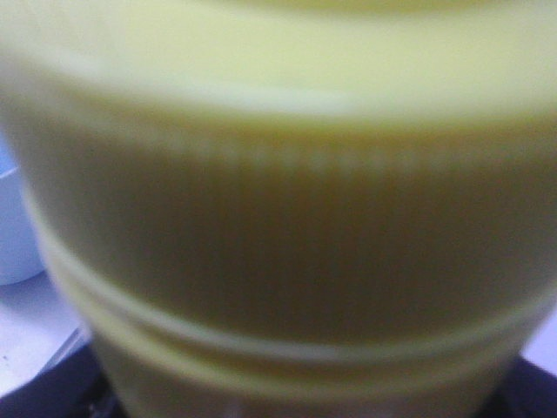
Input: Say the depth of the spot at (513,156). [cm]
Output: The camera is 22.1 cm from the spot at (513,156).
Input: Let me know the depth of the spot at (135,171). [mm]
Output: 203 mm.
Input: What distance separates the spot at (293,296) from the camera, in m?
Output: 0.177 m.
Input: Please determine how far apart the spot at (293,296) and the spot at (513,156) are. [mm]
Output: It's about 137 mm.
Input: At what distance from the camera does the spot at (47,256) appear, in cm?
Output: Its depth is about 28.1 cm.
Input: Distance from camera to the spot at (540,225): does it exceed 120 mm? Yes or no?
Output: yes
